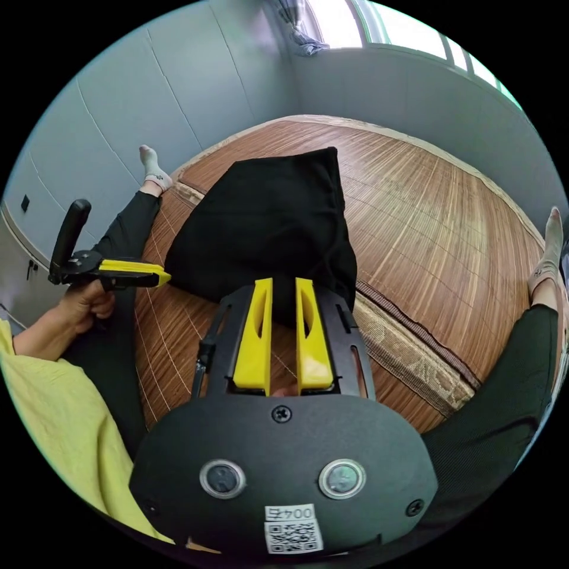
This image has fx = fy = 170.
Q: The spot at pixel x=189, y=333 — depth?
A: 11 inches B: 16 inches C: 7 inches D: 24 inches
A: C
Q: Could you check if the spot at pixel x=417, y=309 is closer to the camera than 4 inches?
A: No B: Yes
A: A
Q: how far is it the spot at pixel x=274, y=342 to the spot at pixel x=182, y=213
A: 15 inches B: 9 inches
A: A
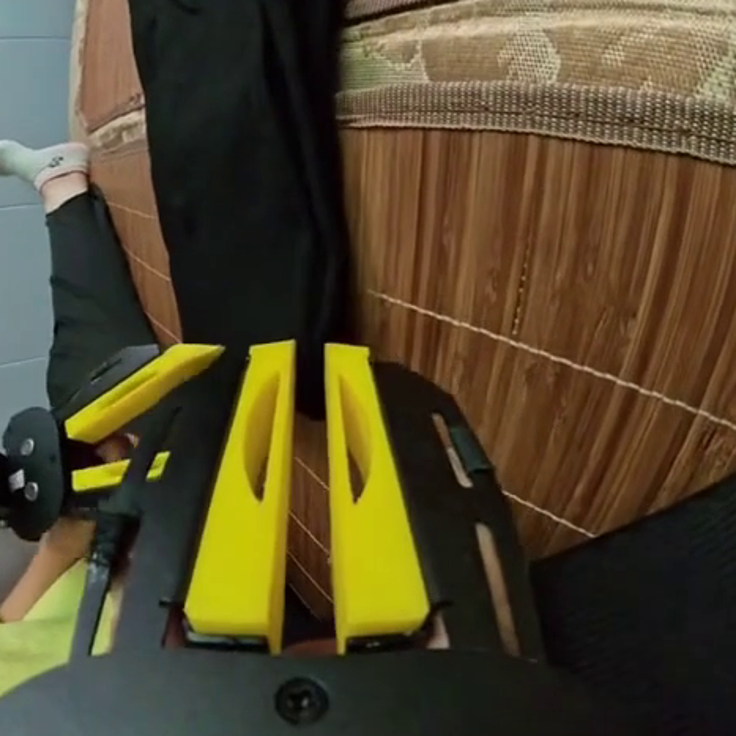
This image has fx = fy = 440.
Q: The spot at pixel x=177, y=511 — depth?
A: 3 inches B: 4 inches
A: A
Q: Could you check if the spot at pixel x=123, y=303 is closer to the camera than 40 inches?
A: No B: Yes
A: B
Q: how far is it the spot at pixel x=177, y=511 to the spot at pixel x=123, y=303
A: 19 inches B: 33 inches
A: A
